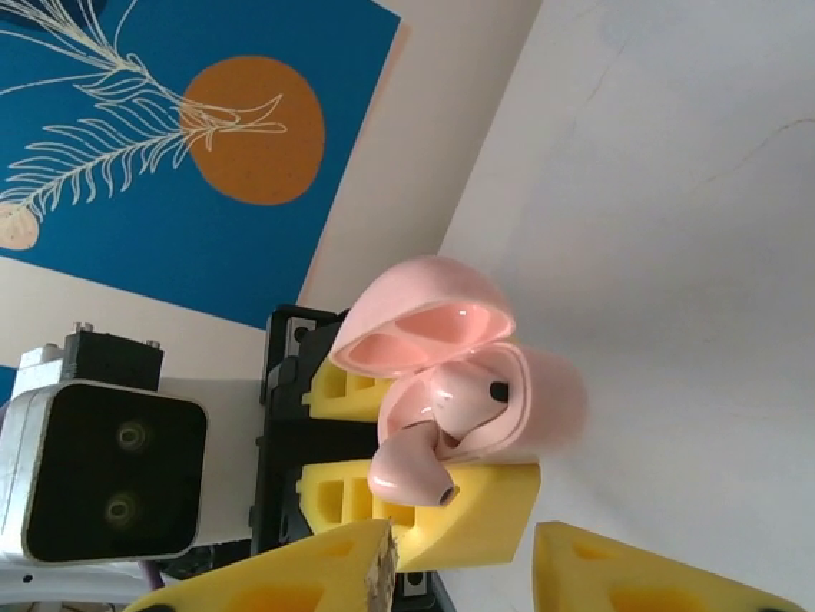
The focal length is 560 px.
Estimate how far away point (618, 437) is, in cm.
36.1
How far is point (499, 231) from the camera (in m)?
0.57
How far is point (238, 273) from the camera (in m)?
0.68
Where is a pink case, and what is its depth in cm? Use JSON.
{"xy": [431, 311], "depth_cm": 10.8}
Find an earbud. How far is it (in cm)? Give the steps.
Pixel: (469, 394)
Edges: (433, 412), (494, 375)
Span in pixels = sqrt((494 - 433)**2 + (412 - 375)**2) = 71 px
Actual span ~ 1.3 cm
Distance = focal length * actual span / span in pixels = 560 * 1.3 / 71 = 10.3 cm
